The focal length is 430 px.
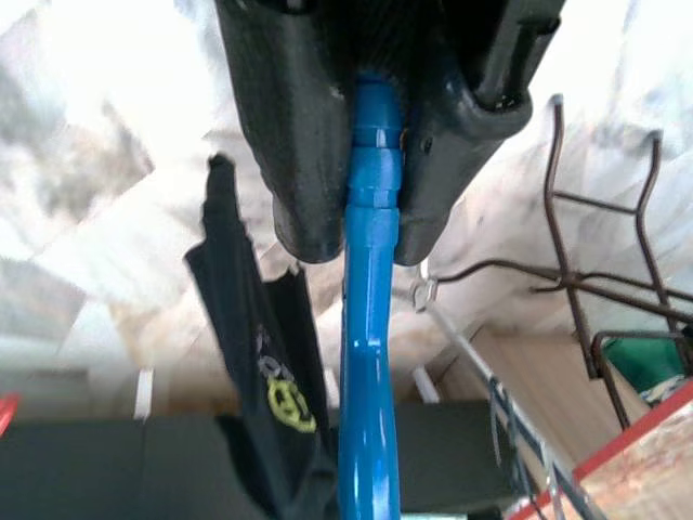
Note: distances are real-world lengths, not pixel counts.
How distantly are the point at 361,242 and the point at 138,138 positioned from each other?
92.6cm

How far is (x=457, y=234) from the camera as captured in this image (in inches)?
50.70

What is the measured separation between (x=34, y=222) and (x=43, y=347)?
428 mm

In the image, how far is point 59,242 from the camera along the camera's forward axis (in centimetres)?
97.2

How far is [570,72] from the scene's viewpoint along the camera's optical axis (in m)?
1.01

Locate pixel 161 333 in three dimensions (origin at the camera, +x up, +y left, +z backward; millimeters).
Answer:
(-192, 531, -1258)

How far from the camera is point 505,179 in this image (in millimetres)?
1189

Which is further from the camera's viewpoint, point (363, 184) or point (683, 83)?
point (683, 83)

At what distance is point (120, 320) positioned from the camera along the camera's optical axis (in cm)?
118.3

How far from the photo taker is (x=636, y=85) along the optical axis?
1088mm

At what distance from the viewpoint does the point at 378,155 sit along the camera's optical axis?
2.66 inches

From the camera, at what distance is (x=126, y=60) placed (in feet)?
2.51

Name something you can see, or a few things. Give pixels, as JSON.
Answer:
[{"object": "blue hanger", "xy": [368, 356]}]

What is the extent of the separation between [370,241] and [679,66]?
1422mm

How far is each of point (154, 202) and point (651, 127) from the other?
1.34 m

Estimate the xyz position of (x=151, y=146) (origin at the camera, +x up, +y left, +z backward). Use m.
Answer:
(0.247, 0.394, -0.879)

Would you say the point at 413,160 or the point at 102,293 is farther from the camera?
the point at 102,293

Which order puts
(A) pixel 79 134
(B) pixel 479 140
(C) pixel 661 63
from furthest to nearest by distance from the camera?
(C) pixel 661 63, (A) pixel 79 134, (B) pixel 479 140
